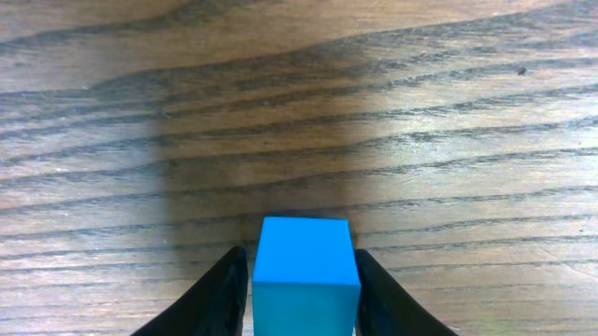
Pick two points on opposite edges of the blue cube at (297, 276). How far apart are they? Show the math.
True size ≈ 2.5 cm
Edge pixels: (253, 276), (358, 276)
Apparent size = 358 − 253 = 105 px
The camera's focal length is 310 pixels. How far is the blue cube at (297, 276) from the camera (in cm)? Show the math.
Depth = focal length × true size / apparent size = 310 × 2.5 / 105 = 7.4 cm
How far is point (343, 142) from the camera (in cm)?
8.3
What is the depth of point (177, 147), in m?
0.08
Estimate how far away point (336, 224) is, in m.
0.09
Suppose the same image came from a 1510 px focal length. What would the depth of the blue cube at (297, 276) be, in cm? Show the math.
Depth = focal length × true size / apparent size = 1510 × 2.5 / 105 = 36.0 cm
